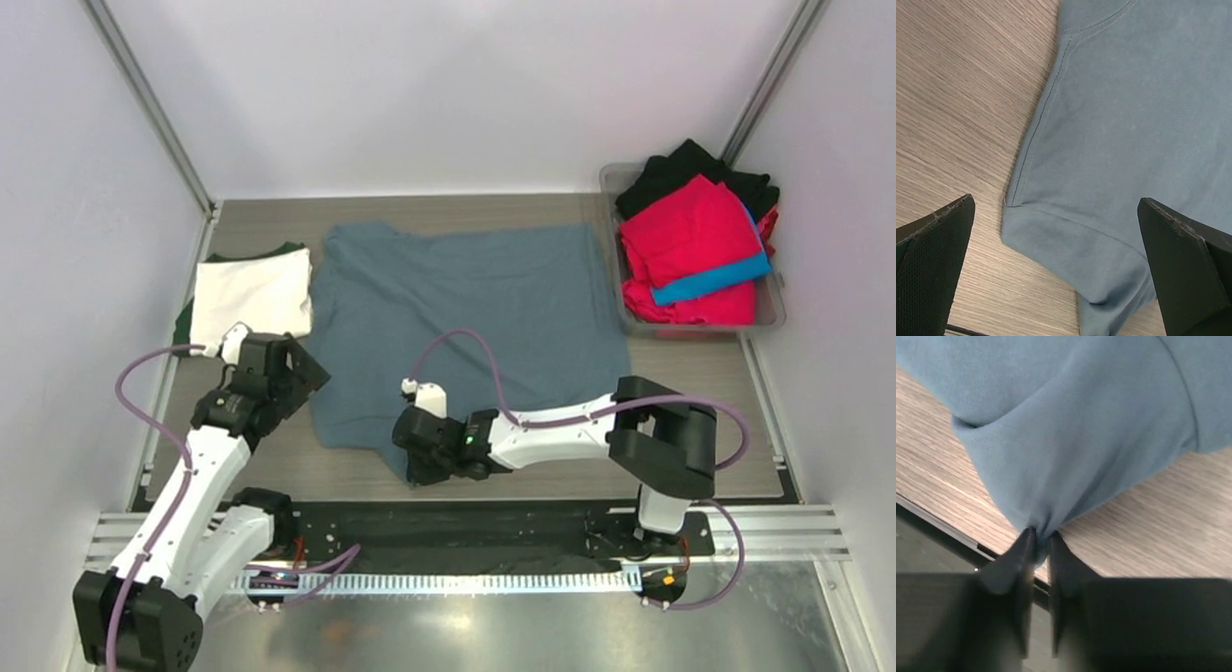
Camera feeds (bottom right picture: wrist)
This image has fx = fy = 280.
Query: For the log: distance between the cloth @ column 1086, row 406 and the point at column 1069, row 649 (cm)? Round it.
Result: Straight line: 9 cm.
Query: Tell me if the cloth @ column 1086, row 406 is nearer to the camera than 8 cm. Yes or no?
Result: no
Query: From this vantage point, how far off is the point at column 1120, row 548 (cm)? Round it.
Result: Maybe 14 cm.
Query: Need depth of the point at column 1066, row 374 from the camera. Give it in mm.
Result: Looks like 111 mm.
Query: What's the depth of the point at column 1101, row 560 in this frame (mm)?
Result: Around 150 mm.
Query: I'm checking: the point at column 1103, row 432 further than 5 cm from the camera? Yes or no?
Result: yes
